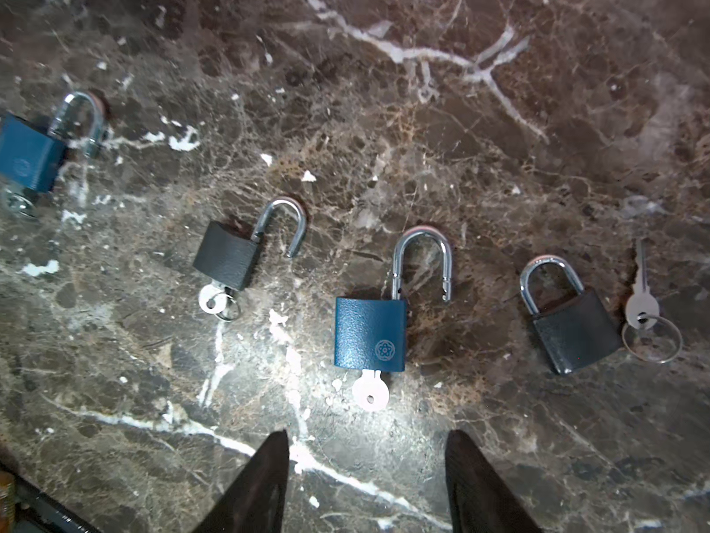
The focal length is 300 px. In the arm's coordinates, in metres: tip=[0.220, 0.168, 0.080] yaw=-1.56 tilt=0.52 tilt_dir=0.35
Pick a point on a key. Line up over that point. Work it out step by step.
Key: at (370, 391)
Where the gripper would land: (384, 381)
Gap right in the image: about -0.007 m
Gap up in the image: about -0.006 m
Image right, in the arm's axes = (cos(yaw), sin(yaw)) = (cos(-1.56), sin(-1.56)) = (0.011, -1.000)
Image up, in the arm's axes = (-sin(yaw), cos(yaw)) = (1.000, 0.011)
Move = gap right * image right + gap up * image up = -0.007 * (0.011, -1.000) + (-0.006) * (1.000, 0.011) = (-0.006, 0.007) m
New position = tip + move = (0.220, 0.168) + (-0.006, 0.007) = (0.214, 0.175) m
Distance to move = sqrt((-0.006)^2 + 0.007^2) = 0.009 m
Lined up before moving (within 0.02 m)? 0.009 < 0.02, so yes
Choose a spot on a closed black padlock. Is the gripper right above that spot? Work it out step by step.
Closed black padlock: at (575, 331)
Where the gripper would land: (384, 381)
Gap right in the image: about 0.089 m
Gap up in the image: about 0.027 m
Image right, in the arm's axes = (cos(yaw), sin(yaw)) = (cos(-1.56), sin(-1.56)) = (0.011, -1.000)
Image up, in the arm's axes = (-sin(yaw), cos(yaw)) = (1.000, 0.011)
Move = gap right * image right + gap up * image up = 0.089 * (0.011, -1.000) + 0.027 * (1.000, 0.011) = (0.028, -0.089) m
New position = tip + move = (0.220, 0.168) + (0.028, -0.089) = (0.248, 0.079) m
Distance to move = sqrt(0.028^2 + (-0.089)^2) = 0.093 m
Lined up (within 0.02 m)? 0.093 >= 0.02, so no
